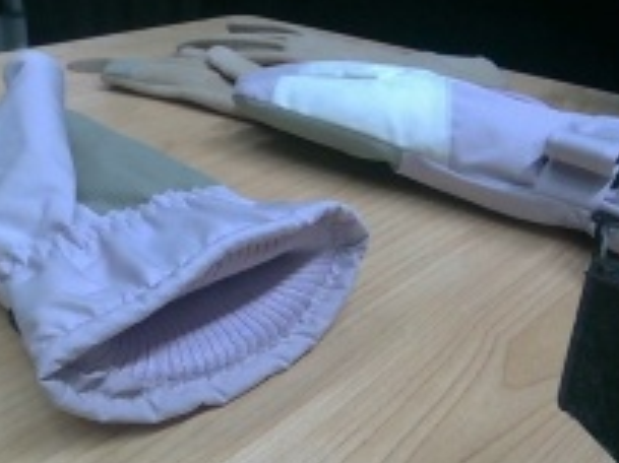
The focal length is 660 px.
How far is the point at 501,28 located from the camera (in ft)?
2.286

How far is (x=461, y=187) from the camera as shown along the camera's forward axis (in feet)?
1.033

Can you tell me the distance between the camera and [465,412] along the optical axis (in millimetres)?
199

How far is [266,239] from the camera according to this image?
7.62 inches

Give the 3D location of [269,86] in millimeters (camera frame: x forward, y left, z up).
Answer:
(347, 22, 75)

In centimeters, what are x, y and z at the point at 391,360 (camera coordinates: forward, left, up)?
(21.7, -2.5, -4.1)

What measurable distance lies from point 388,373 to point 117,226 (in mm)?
96

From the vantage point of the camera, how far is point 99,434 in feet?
0.560

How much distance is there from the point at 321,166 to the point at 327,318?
152 mm

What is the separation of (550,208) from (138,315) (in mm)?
199

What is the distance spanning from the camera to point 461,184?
1.030ft

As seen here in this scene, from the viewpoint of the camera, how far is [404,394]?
203mm

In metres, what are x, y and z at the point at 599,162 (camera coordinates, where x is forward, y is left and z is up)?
(0.282, -0.110, 0.026)

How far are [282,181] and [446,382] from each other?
15.4 centimetres

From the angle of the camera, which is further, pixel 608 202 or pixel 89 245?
pixel 608 202

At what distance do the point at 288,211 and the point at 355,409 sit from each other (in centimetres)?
6.1

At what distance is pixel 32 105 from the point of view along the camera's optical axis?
243 millimetres

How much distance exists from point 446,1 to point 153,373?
2.160 feet

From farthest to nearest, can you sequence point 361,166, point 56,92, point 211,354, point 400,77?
point 361,166 > point 400,77 > point 56,92 > point 211,354

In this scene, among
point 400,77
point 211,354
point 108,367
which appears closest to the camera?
point 108,367

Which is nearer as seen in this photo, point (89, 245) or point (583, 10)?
point (89, 245)

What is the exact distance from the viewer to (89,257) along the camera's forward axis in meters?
0.190

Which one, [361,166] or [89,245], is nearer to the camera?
[89,245]
